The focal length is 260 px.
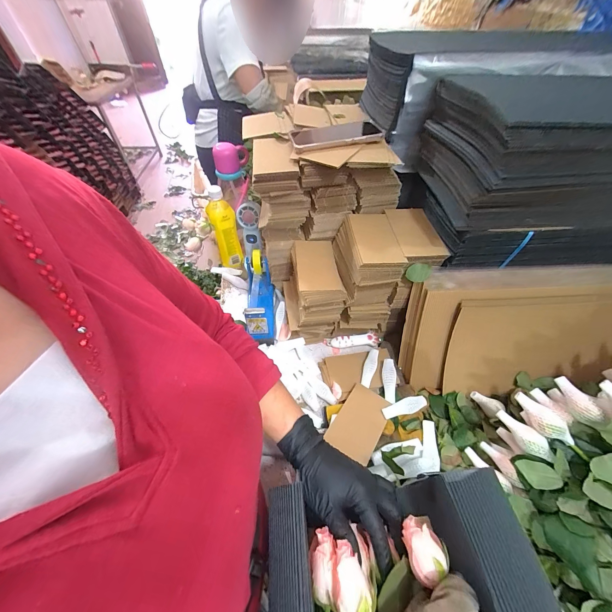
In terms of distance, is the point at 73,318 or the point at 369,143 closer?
the point at 73,318

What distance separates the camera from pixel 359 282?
45.1 cm

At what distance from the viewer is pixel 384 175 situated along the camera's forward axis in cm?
47.8

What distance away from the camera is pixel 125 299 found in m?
0.175

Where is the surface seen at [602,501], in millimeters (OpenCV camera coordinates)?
(368, 243, 321)

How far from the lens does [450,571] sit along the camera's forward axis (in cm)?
23.2

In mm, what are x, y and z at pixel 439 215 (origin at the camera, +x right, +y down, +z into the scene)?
(245, -167, 475)

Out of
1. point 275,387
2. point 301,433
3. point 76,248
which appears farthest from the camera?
point 275,387

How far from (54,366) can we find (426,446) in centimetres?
49.8

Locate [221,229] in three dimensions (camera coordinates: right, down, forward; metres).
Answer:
(-0.212, -0.191, 0.650)

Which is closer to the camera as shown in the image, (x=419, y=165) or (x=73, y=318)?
(x=73, y=318)

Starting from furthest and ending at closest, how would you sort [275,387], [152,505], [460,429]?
[460,429] > [275,387] > [152,505]

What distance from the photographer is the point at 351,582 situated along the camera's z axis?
0.746ft

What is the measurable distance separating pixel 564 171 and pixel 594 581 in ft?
1.614

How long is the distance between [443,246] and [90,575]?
530 mm

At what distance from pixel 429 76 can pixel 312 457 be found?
0.625 m

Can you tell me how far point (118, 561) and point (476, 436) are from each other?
1.755 ft

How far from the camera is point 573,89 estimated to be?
0.501 m

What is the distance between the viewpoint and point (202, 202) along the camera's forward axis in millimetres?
2036

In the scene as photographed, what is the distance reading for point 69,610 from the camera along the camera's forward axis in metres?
0.103

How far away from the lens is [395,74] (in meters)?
0.499

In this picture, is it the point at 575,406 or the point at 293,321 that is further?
the point at 293,321

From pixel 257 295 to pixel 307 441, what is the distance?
40.1cm
